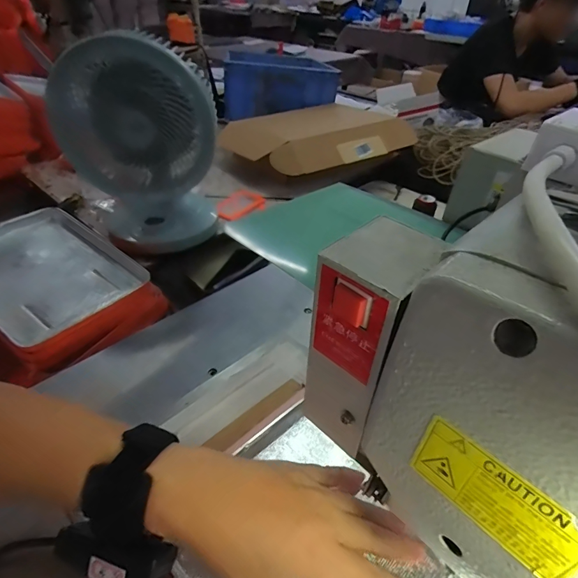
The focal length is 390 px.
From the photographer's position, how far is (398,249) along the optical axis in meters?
0.171

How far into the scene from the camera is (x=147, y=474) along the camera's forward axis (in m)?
0.227

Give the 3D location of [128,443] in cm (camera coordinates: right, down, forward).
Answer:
(-9.7, 9.4, 23.5)

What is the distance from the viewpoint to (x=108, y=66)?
0.547 metres

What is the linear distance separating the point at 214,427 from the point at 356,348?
23.6 centimetres

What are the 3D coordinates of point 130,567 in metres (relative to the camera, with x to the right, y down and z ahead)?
(-0.096, 0.168, 0.234)

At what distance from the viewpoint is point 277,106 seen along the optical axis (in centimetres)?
115.1

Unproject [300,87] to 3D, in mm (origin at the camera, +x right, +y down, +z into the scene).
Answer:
(32, -579, 1112)

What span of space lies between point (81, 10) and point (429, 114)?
1.323 meters

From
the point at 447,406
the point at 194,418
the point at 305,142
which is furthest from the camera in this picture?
the point at 305,142

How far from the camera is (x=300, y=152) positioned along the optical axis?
0.828m

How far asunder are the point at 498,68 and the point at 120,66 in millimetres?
1488

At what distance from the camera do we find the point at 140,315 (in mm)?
535

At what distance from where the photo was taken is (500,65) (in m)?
1.478

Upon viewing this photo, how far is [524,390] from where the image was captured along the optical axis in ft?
0.404

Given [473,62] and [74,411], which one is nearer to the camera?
[74,411]

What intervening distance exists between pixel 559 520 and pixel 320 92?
1.177 meters

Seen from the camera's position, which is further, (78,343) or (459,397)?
(78,343)

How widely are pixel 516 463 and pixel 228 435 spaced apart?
26.8cm

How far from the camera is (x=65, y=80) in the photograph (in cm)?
49.9

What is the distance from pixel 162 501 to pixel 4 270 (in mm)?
484

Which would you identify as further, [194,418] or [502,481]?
[194,418]

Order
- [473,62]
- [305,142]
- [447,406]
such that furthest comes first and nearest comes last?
[473,62]
[305,142]
[447,406]
